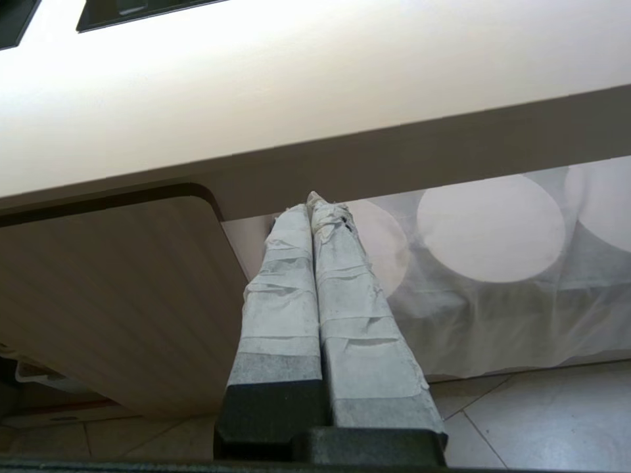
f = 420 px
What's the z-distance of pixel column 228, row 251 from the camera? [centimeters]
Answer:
approximately 45.7 cm
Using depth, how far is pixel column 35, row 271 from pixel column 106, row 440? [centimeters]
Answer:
approximately 85.4 cm
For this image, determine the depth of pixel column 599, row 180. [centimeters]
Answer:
approximately 79.0 cm
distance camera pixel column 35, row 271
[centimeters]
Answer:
approximately 43.5 cm
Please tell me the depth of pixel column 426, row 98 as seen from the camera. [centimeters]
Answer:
approximately 35.6 cm
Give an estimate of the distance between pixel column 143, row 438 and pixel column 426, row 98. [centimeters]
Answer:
approximately 110.7 cm
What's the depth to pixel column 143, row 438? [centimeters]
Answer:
approximately 106.6 cm
